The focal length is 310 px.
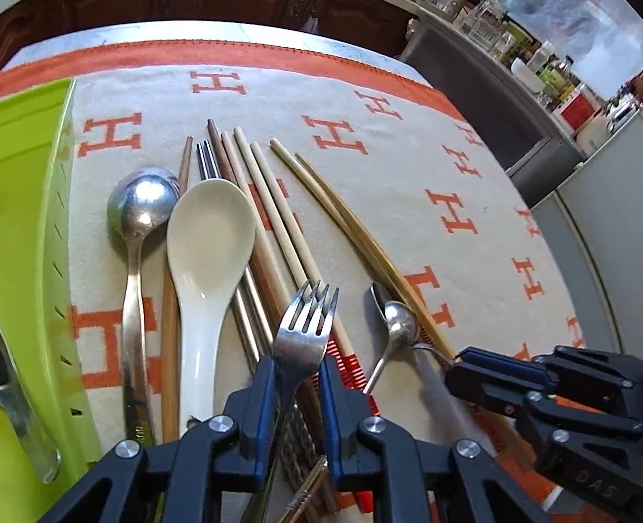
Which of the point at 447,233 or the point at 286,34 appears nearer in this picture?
the point at 447,233

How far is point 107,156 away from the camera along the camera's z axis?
0.502ft

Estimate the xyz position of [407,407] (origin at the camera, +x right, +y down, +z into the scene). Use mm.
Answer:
(49, 78, 148)

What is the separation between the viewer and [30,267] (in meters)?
0.10

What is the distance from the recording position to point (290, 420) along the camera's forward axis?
0.395 ft

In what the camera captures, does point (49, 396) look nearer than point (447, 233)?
Yes

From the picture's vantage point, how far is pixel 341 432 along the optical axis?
0.248 feet

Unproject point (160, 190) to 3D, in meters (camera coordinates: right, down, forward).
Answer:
(-0.085, -0.040, 0.145)

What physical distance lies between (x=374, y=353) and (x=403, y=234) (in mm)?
93

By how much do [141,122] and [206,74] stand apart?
0.09 m

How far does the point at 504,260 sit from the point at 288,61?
1.014ft

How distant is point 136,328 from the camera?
115 mm

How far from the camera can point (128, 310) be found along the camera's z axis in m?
0.12

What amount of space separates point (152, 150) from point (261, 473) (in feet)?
0.62

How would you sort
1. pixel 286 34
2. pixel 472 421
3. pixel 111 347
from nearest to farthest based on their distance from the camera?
1. pixel 111 347
2. pixel 472 421
3. pixel 286 34

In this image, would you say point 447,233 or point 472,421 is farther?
point 447,233

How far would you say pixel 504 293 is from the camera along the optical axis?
9.22 inches

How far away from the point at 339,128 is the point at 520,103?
630 millimetres

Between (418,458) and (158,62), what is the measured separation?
344mm

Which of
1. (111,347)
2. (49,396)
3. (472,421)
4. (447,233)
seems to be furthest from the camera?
(447,233)

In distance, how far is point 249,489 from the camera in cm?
6.0

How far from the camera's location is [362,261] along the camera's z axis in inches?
7.25

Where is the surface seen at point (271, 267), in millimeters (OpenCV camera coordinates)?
(-25, 3, 153)
